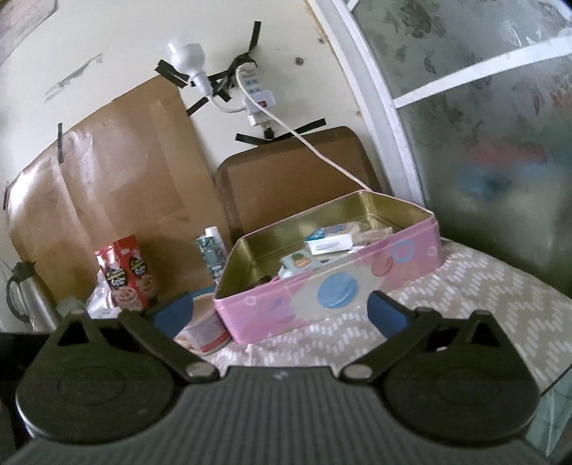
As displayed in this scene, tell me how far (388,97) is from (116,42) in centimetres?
73.4

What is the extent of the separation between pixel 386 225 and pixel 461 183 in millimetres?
175

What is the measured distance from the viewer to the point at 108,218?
0.588 meters

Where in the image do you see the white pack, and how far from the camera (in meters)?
[328, 245], 0.463 meters

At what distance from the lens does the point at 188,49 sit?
0.432 m

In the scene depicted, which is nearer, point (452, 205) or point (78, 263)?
point (452, 205)

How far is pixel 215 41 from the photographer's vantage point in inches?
20.93

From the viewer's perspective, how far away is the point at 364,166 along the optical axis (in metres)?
0.581

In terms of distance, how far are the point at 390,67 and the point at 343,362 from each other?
0.558 m

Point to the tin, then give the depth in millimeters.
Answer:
(393,264), 283 millimeters

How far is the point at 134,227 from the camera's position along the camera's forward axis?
597 millimetres

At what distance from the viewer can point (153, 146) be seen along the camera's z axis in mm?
561

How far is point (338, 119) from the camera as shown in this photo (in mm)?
598

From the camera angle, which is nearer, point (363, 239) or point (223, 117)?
point (363, 239)

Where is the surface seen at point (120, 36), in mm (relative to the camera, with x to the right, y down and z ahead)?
(-442, -539, 494)

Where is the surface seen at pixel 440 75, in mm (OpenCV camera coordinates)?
(274, -262, 333)

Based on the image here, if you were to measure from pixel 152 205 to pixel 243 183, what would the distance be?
23.1 cm

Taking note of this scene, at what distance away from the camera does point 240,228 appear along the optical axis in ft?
1.987

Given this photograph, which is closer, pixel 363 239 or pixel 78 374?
pixel 78 374
